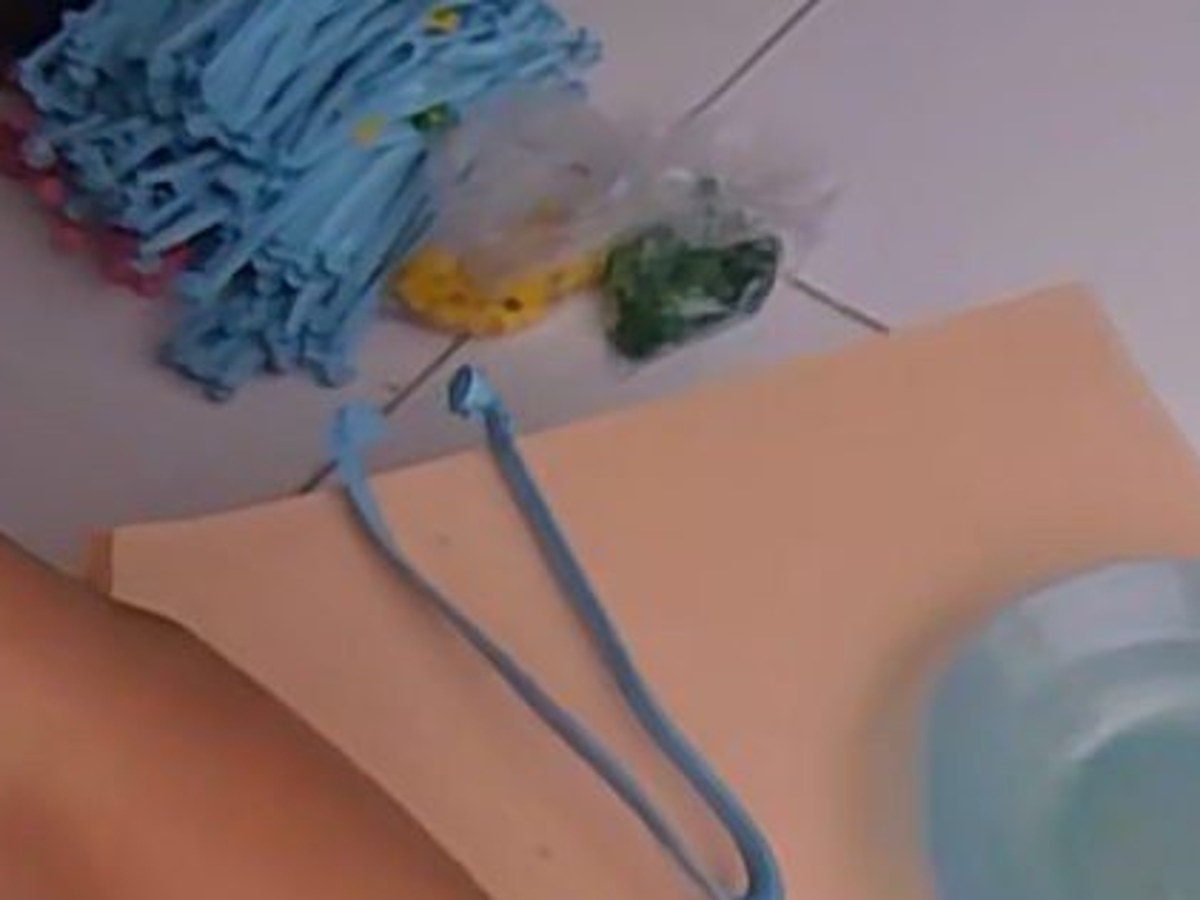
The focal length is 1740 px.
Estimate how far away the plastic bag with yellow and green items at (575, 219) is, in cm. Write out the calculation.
Opposite edges: (436, 146), (812, 238)
True size ≈ 18.0 cm
Size in the image = sqrt((812 - 436)^2 + (238 - 146)^2) = 387 px
Depth = focal length * true size / size in the image = 1740 * 18.0 / 387 = 80.9 cm
